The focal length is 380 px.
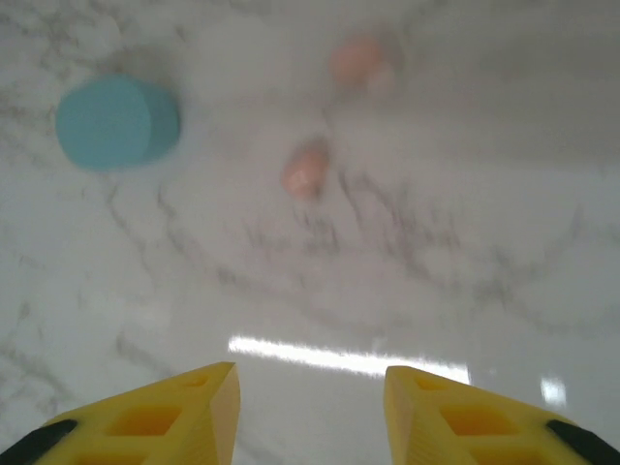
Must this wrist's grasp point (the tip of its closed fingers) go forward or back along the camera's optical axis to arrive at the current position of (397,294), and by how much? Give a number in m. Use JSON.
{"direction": "forward", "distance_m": 0.078}

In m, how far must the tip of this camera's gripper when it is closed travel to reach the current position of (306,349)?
0.10

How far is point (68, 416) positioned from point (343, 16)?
159 millimetres

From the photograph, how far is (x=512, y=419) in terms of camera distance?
6.5cm

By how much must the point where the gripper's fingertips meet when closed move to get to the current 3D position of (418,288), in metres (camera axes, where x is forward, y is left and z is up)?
(0.074, -0.047, 0.012)

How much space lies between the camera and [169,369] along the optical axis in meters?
0.23

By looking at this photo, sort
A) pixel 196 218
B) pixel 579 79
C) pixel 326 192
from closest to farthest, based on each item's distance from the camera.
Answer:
pixel 579 79
pixel 326 192
pixel 196 218

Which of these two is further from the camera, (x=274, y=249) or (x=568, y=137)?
(x=274, y=249)

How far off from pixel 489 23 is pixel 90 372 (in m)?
0.29

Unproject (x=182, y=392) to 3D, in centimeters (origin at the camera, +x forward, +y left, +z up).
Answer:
(7.4, 2.5, -3.1)

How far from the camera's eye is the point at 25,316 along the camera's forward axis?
0.27 m

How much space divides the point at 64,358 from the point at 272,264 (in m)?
0.18

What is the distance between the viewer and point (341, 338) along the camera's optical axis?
0.18 meters

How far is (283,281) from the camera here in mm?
189

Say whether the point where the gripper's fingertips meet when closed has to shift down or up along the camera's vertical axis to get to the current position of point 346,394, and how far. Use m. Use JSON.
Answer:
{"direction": "down", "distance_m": 0.044}

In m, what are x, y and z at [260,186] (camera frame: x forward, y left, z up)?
(0.182, 0.024, 0.023)

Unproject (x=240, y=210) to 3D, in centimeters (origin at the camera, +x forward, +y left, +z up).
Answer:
(18.9, 3.4, 1.2)

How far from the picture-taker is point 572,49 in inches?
5.16

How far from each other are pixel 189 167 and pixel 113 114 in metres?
0.04

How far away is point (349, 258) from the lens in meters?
0.17

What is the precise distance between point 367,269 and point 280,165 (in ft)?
0.20

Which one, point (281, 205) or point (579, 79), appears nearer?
point (579, 79)

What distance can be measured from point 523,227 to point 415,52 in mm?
80

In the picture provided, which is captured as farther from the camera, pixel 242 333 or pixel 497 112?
pixel 242 333

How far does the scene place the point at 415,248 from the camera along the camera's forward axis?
164mm

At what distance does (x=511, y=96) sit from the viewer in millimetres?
140

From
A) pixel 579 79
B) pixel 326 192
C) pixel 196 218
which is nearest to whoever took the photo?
pixel 579 79
